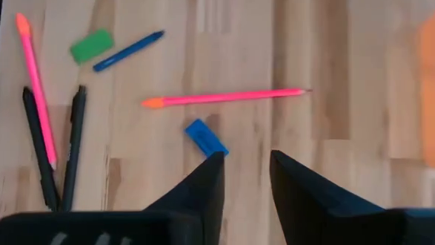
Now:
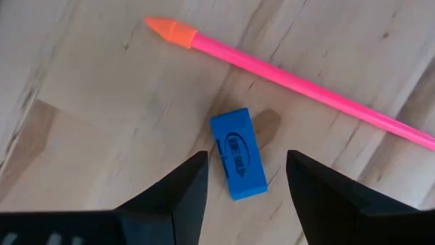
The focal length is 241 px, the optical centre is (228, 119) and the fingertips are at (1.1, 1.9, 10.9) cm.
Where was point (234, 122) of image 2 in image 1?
[197, 127]
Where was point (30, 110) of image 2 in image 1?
[109, 164]
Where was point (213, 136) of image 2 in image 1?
[190, 137]
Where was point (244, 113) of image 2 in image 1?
[200, 121]
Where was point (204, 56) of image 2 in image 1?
[171, 106]
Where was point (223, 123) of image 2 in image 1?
[189, 128]
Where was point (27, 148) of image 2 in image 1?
[114, 182]
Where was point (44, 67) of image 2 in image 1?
[109, 143]
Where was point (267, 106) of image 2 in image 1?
[209, 113]
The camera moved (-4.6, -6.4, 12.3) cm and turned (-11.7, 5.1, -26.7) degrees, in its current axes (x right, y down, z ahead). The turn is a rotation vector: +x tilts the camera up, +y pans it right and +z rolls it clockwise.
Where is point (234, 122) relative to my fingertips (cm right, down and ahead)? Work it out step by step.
Same point in image 1: (197, 127)
Lens distortion: small
Without the rotation = (197, 127) rotated by (11.7, -5.1, 26.7) degrees = (186, 58)
Parallax in y = 58 - 122 = -64 px
Pixels from centre = 58 - 119 = -61 px
Depth = (focal length * move down - pixels from centre * move ahead) / parallax = (241 * (-6.4) - (-61) * 12.3) / (-64) = (-1542.4 - (-750.3)) / (-64) = -792.1 / (-64) = 12.4 cm
Right of the camera = (x - centre x) * depth / focal length = (234 - 228) * 12.4 / 241 = 0.3 cm
Down from the camera = (y - centre y) * depth / focal length = (122 - 119) * 12.4 / 241 = 0.2 cm
Offset = (right, down, depth) - fingertips = (0.3, 0.2, 12.4) - (1.1, 1.9, 10.9) = (-0.8, -1.7, 1.5) cm
Would the fingertips close on that exact spot? no
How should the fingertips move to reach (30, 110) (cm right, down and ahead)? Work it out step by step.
Same point in image 1: (109, 164)
Lens distortion: small
Without the rotation = (109, 164) rotated by (11.7, -5.1, 26.7) degrees = (84, 51)
Parallax in y = 51 - 110 = -59 px
Pixels from centre = 51 - 119 = -68 px
Depth = (focal length * move down - pixels from centre * move ahead) / parallax = (241 * (-6.4) - (-68) * 12.3) / (-59) = (-1542.4 - (-836.4)) / (-59) = -706 / (-59) = 12.0 cm
Right of the camera = (x - centre x) * depth / focal length = (30 - 228) * 12.0 / 241 = -9.9 cm
Down from the camera = (y - centre y) * depth / focal length = (110 - 119) * 12.0 / 241 = -0.4 cm
Offset = (right, down, depth) - fingertips = (-9.9, -0.4, 12.0) - (1.1, 1.9, 10.9) = (-11.0, -2.3, 1.1) cm
Would the fingertips close on that exact spot? no
